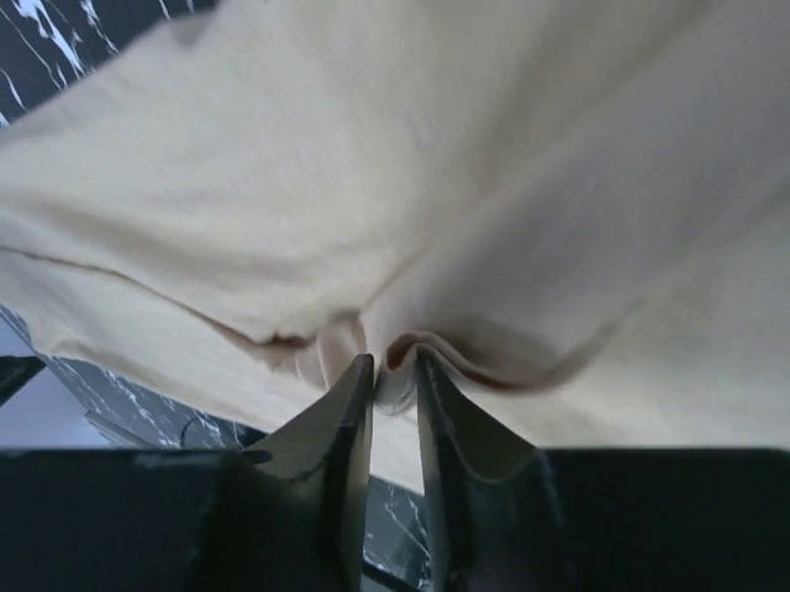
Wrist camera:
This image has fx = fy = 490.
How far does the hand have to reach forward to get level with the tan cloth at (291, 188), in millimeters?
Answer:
43 millimeters
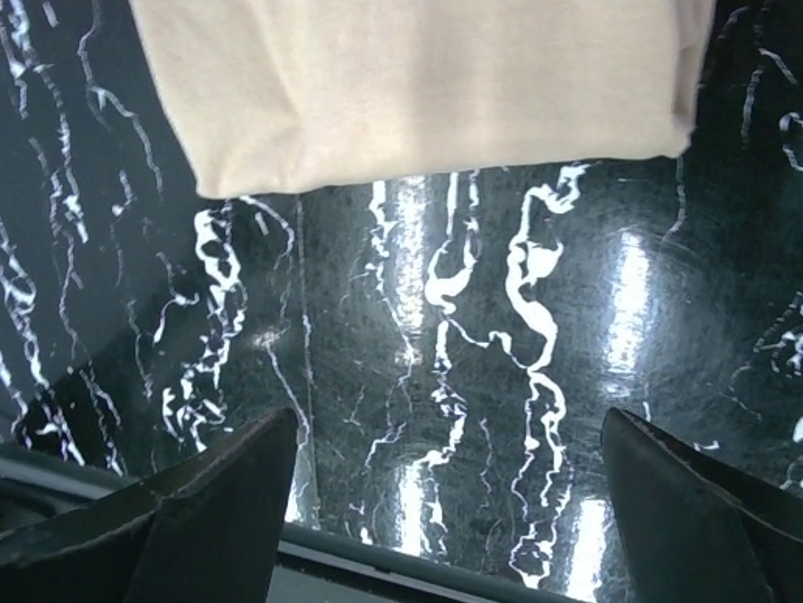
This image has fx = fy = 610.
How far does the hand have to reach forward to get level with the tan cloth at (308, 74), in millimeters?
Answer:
147 millimeters
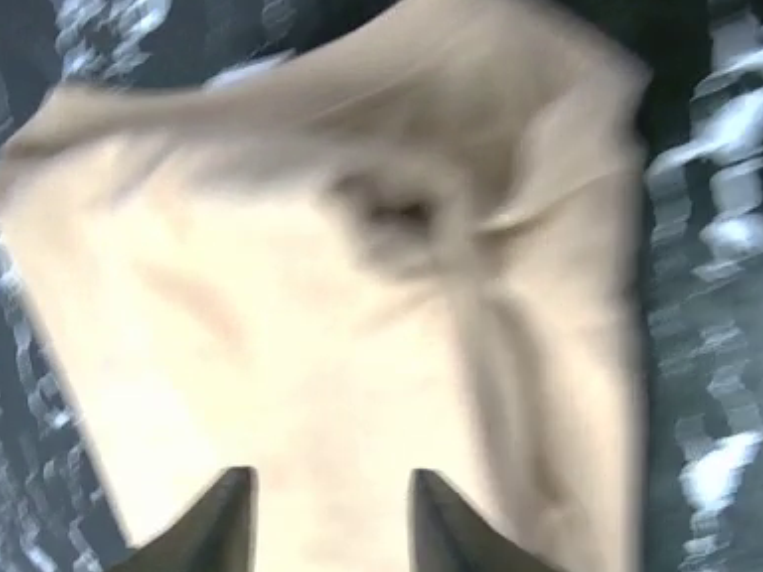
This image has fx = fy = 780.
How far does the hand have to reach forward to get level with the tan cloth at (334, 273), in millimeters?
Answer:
88 millimeters
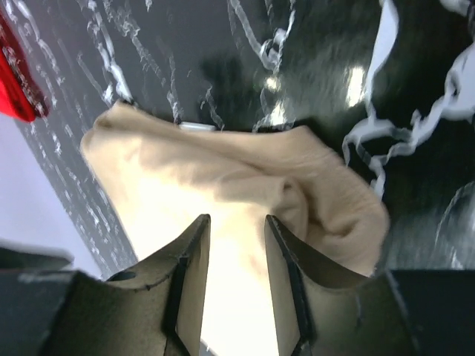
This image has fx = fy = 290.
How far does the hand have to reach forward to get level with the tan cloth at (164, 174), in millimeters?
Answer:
42 millimeters
